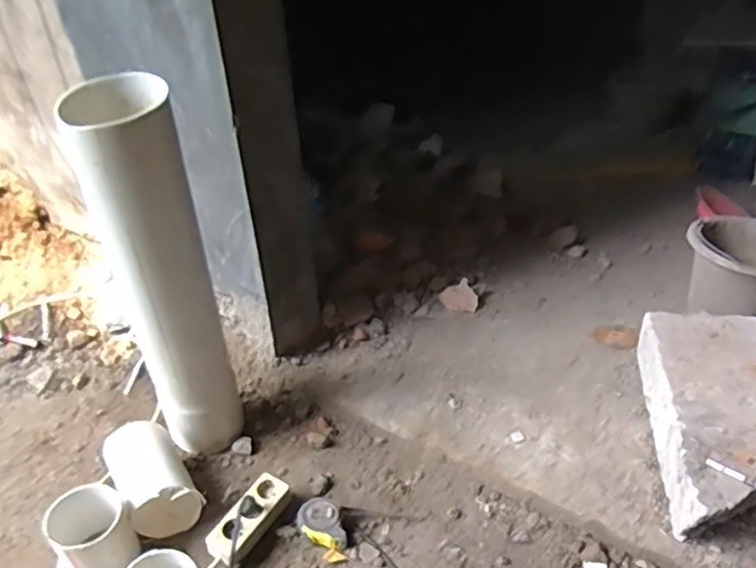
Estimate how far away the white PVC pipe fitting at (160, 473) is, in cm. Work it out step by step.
Edges: (121, 426), (181, 533)
True span ≈ 21.5 cm
Span in pixels = √((181 - 121)² + (533 - 426)²) = 123 px
Focal length ≈ 650 px
Distance from the camera = focal length · true span / span in pixels = 650 · 21.5 / 123 = 113.6 cm
